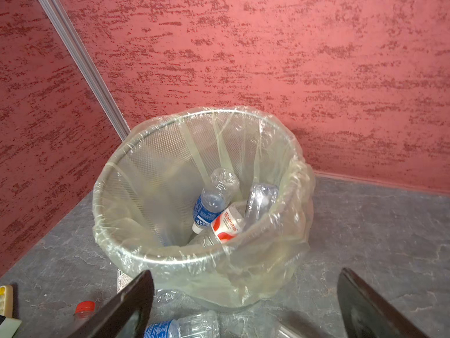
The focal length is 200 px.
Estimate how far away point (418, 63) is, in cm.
37.3
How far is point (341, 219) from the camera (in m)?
0.491
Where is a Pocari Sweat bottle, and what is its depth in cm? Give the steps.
Position in the image: (218, 193)
Edge pixels: (193, 231), (231, 171)
Size in pixels = sqrt((231 - 193)^2 + (231 - 171)^2) = 71 px
Real size: about 15.6 cm
Depth = focal length * real size / size in pixels = 200 * 15.6 / 71 = 43.9 cm
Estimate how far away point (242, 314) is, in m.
0.379
